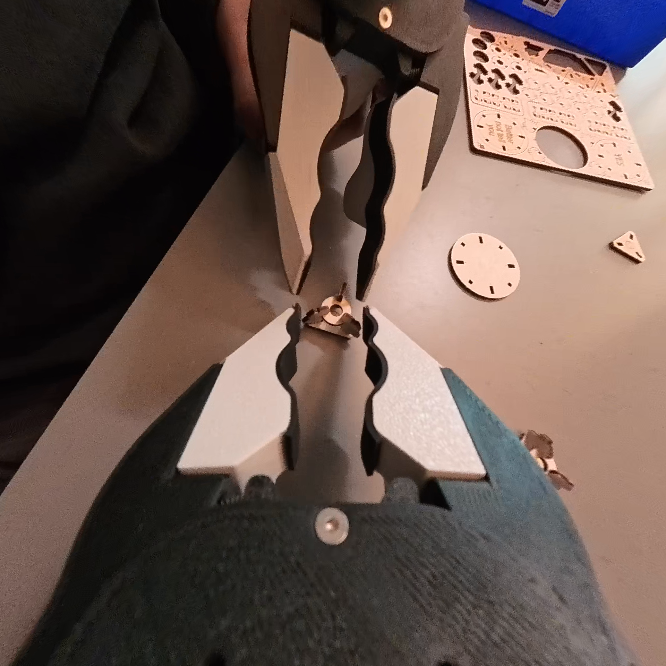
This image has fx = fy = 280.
Prompt: What's the depth of the spot at pixel x=251, y=129 in this frame, in cm? No need to be exact.
Response: 16

Prompt: What distance separates the spot at pixel x=528, y=41 from the camera, in cm? No need to be exact.
Response: 30

Prompt: How much is the distance from the spot at pixel x=302, y=227 to the spot at pixel x=447, y=69, in cm? No need to be exact.
Response: 10

Prompt: Would the spot at pixel x=447, y=69 be more than 5 centimeters from the camera in this shot? True or false?
Response: True

Prompt: In terms of distance from the camera, does the spot at pixel x=5, y=434 exceed the spot at pixel x=91, y=550? True or false?
Response: True

Prompt: Taking 40 centimeters as the threshold, is the spot at pixel x=550, y=389 beyond it from the camera? True or false?
Response: False

Prompt: is the spot at pixel x=302, y=227 further away than 8 centimeters from cam
True or false?
Response: True

